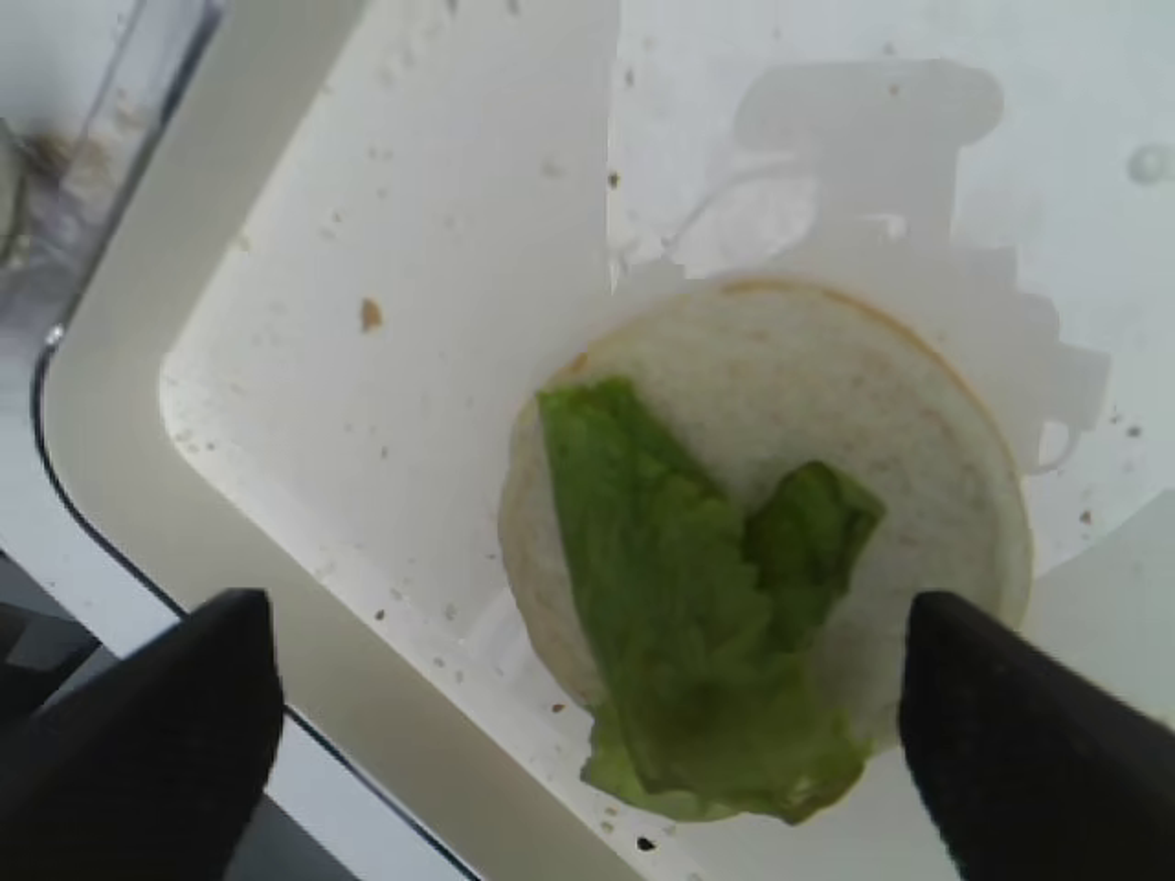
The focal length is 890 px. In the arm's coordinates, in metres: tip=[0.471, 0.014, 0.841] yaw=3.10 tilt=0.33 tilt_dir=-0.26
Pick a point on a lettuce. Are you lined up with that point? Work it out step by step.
Lettuce: at (680, 608)
Going straight down, the gripper lands at: (634, 585)
Gap right in the image ≈ 0.007 m
Gap up in the image ≈ -0.003 m
Image right, in the arm's axes = (cos(yaw), sin(yaw)) = (cos(3.10), sin(3.10)) = (-0.999, 0.042)
Image up, in the arm's axes = (-sin(yaw), cos(yaw)) = (-0.042, -0.999)
Move = gap right × image right + gap up × image up = 0.007 × (-0.999, 0.042) + (-0.003) × (-0.042, -0.999) = (-0.007, 0.003) m
New position = tip + move = (0.471, 0.014) + (-0.007, 0.003) = (0.464, 0.017) m
Length of the move = √((-0.007)² + 0.003²) = 0.008 m
Lined up (within 0.02 m)? 0.008 < 0.02, so yes
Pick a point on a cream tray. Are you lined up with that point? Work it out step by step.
Cream tray: at (368, 457)
Going straight down, the gripper lands at: (634, 585)
Gap right in the image ≈ -0.071 m
Gap up in the image ≈ -0.001 m
Image right, in the arm's axes = (cos(yaw), sin(yaw)) = (cos(3.10), sin(3.10)) = (-0.999, 0.042)
Image up, in the arm's axes = (-sin(yaw), cos(yaw)) = (-0.042, -0.999)
Move = gap right × image right + gap up × image up = -0.071 × (-0.999, 0.042) + (-0.001) × (-0.042, -0.999) = (0.071, -0.002) m
New position = tip + move = (0.471, 0.014) + (0.071, -0.002) = (0.542, 0.012) m
Length of the move = √(0.071² + (-0.002)²) = 0.071 m
Lined up (within 0.02 m)? 0.071 ≥ 0.02, so no
